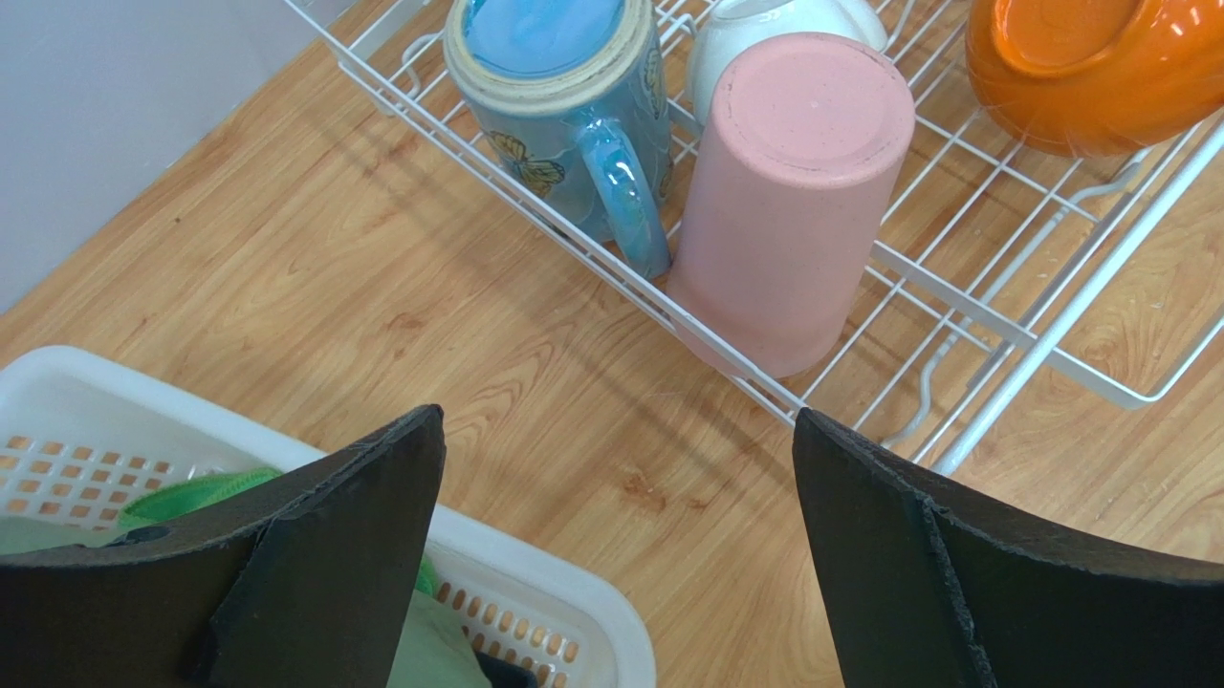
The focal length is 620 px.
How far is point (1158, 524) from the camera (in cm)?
29.4
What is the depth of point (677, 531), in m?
0.330
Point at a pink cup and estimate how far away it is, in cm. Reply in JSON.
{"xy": [809, 127], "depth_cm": 18.5}
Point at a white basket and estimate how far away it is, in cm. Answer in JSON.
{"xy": [108, 436], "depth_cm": 33.4}
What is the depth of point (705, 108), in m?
0.298
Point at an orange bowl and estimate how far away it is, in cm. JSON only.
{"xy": [1094, 70], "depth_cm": 24.2}
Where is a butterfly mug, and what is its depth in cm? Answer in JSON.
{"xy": [555, 60], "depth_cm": 22.8}
